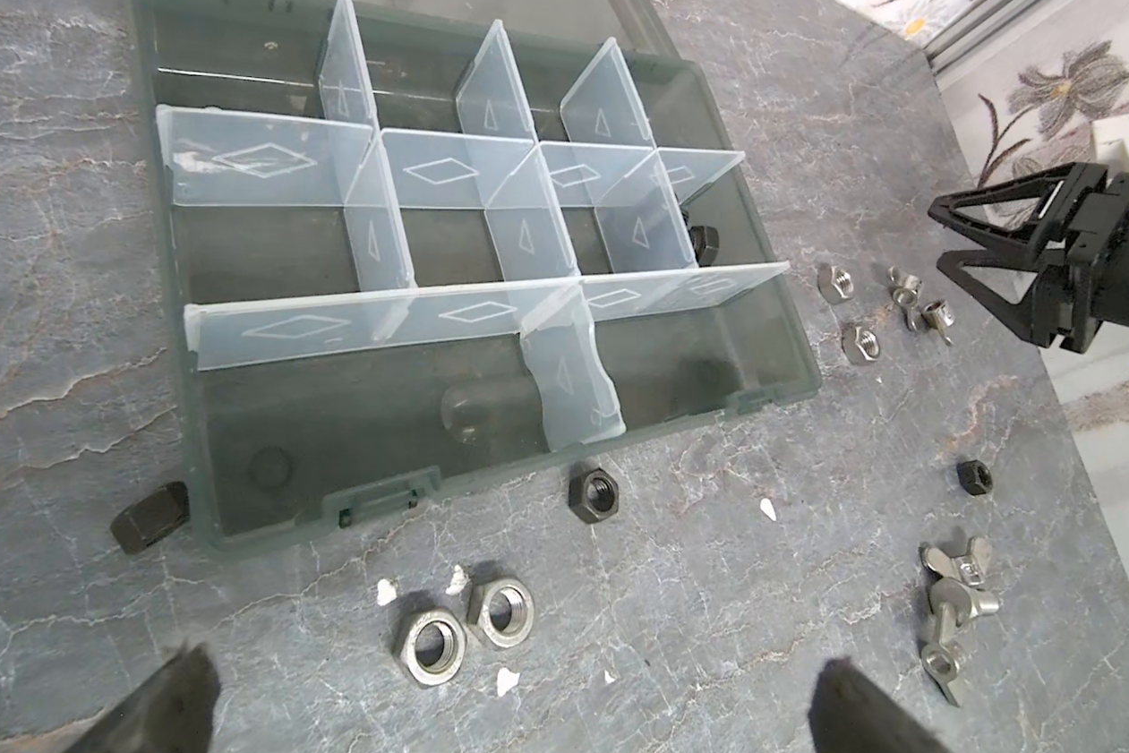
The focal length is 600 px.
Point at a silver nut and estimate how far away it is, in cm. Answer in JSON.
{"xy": [500, 603], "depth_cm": 24.7}
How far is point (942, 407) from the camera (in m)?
0.46
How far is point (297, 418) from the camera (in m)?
0.23
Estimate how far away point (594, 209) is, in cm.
34.4
